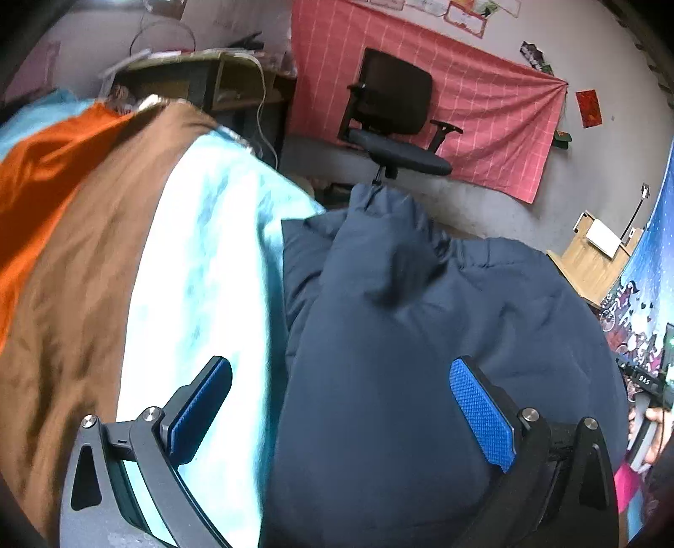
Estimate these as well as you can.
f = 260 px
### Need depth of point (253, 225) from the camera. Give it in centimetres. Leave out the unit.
22

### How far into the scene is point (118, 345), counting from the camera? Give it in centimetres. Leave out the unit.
14

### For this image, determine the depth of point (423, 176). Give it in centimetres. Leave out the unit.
154

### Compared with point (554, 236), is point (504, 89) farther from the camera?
Nope

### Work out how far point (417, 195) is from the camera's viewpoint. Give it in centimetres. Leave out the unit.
163

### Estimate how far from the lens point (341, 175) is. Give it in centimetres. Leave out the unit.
155

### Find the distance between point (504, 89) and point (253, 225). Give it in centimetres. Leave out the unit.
182

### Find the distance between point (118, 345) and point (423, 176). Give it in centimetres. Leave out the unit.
174

